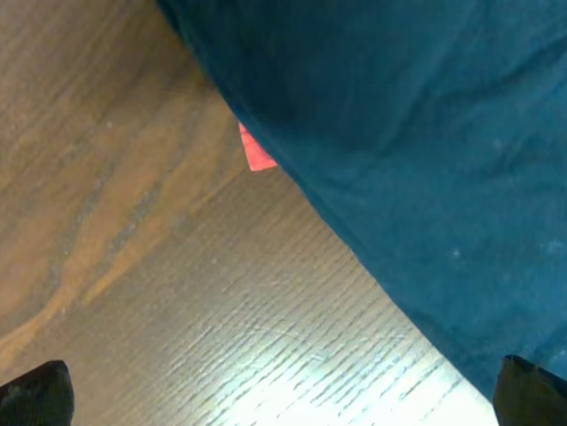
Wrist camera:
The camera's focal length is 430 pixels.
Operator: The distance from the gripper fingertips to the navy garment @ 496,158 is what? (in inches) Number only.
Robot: 6.5
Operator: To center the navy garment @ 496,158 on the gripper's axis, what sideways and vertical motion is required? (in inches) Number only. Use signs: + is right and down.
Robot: (4.0, -0.8)
